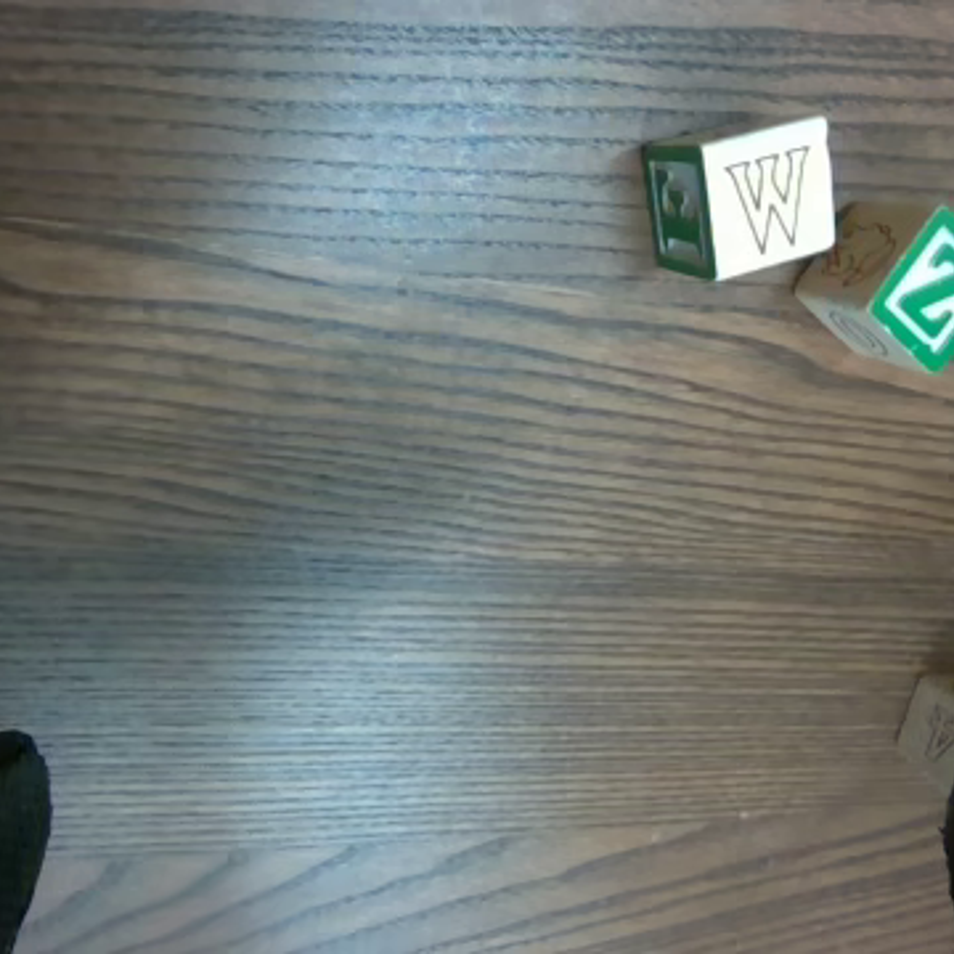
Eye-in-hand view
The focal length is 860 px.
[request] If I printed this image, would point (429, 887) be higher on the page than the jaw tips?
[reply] No.
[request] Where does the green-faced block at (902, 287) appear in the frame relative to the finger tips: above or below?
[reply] Above.
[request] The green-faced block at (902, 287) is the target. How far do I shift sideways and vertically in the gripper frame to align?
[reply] Right by 9.9 centimeters and up by 2.4 centimeters.
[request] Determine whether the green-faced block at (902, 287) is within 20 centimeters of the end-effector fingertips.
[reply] Yes.
